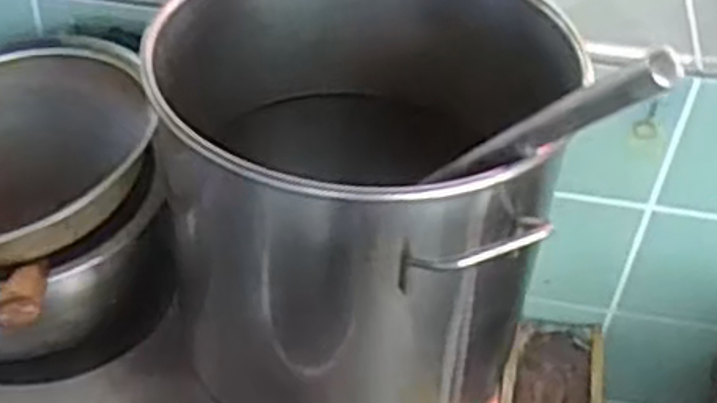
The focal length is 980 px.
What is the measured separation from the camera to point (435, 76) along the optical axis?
79.3 centimetres

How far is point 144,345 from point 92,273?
10.2cm

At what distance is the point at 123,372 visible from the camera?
2.753ft

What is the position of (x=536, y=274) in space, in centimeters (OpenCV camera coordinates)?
(19.4, 8.1, 107.2)

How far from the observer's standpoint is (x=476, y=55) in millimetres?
777

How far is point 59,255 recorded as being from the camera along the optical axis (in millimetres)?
734

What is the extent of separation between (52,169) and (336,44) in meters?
0.288

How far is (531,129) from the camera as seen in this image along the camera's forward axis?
0.589m

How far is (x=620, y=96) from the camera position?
52.8cm

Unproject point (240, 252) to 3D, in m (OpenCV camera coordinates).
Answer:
(-0.086, 0.037, 0.704)

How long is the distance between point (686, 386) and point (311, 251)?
608 mm

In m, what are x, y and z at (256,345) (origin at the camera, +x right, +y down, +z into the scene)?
(-0.080, 0.112, 0.749)

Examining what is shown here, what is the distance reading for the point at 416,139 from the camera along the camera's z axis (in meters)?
0.818

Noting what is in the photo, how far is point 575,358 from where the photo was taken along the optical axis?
1.046 m

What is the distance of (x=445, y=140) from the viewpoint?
0.813 meters
